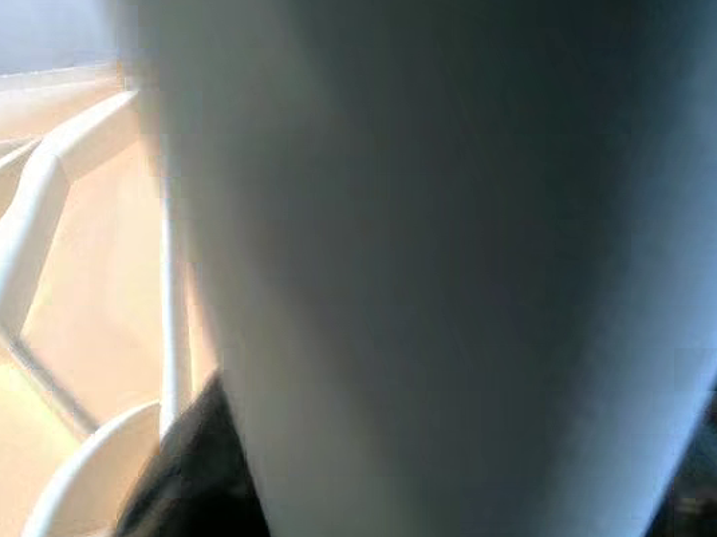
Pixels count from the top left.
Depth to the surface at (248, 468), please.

about 6.2 centimetres

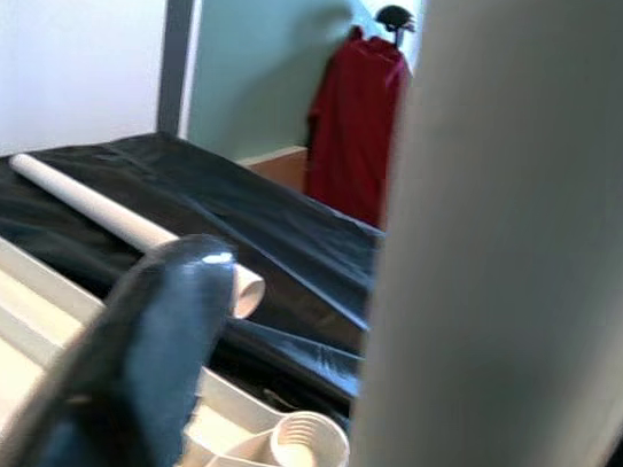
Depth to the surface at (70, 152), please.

about 70.0 centimetres

